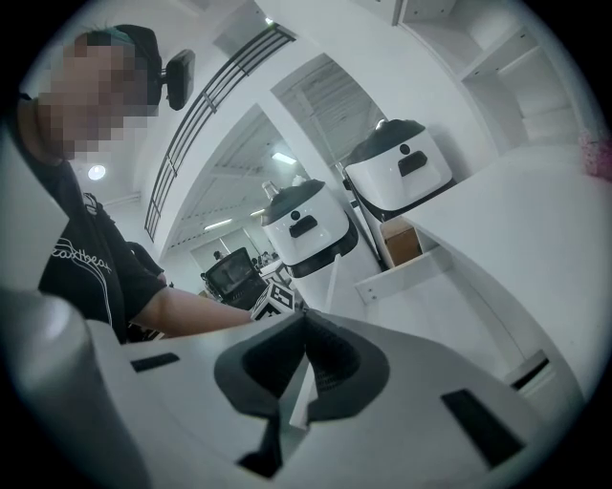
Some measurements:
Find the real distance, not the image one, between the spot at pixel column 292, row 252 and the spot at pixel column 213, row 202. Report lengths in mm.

3634 mm

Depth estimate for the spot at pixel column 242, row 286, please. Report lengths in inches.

53.7 in

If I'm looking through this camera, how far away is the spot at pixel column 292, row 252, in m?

0.843 m

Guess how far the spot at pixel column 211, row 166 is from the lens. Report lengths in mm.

1832 mm

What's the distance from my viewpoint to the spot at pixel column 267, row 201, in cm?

522.7 cm

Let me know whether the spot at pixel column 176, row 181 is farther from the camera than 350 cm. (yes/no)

no

